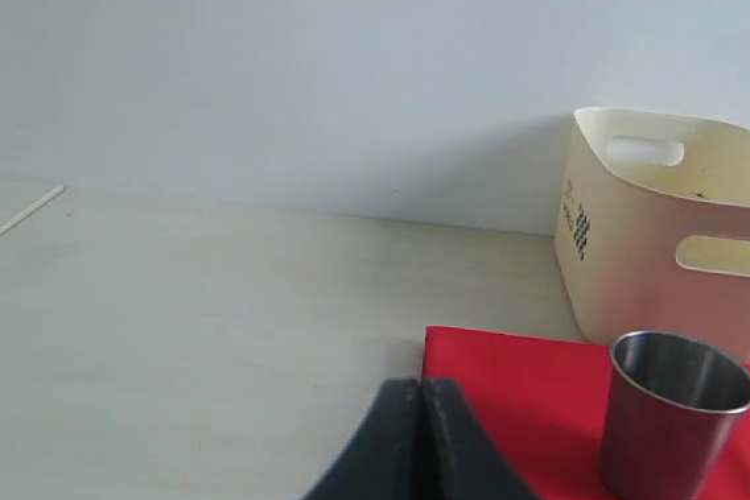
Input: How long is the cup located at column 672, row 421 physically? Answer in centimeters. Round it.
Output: ~10 cm
